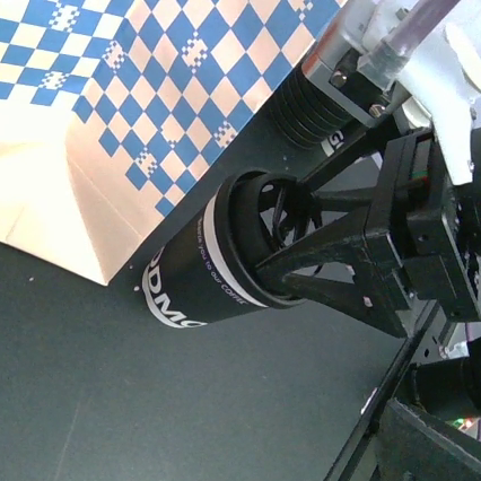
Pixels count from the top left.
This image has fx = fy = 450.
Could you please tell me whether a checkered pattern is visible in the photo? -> Yes, it is.
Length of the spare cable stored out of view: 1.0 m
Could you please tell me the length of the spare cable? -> 1.0 m
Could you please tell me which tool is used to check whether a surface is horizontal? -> A spirit level.
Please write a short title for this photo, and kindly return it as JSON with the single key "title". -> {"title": "Robot Gripper at a Black Cup"}
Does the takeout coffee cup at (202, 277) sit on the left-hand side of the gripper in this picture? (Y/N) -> N
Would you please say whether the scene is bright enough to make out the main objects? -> Yes, bright enough.
